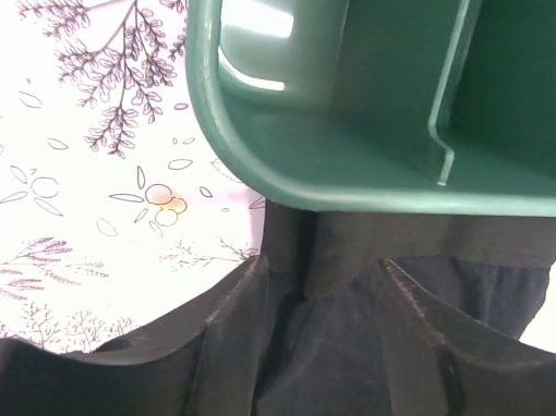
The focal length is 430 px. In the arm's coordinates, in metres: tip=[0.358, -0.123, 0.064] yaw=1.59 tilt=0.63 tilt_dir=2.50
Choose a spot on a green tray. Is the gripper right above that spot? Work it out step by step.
Green tray: pixel (459, 82)
Where the gripper would land: (283, 226)
Offset right in the image ≈ 0.082 m
Offset up in the image ≈ 0.056 m
Image right, in the arm's axes = (cos(yaw), sin(yaw)) = (cos(1.59), sin(1.59)) = (-0.019, 1.000)
Image up, in the arm's axes = (-sin(yaw), cos(yaw)) = (-1.000, -0.019)
Move = offset right · image right + offset up · image up = 0.082 · (-0.019, 1.000) + 0.056 · (-1.000, -0.019) = (-0.058, 0.081) m
New position = tip + move = (0.358, -0.123) + (-0.058, 0.081) = (0.300, -0.042) m
Distance to move = √((-0.058)² + 0.081²) = 0.100 m
Lined up (within 0.02 m)? 0.100 ≥ 0.02, so no
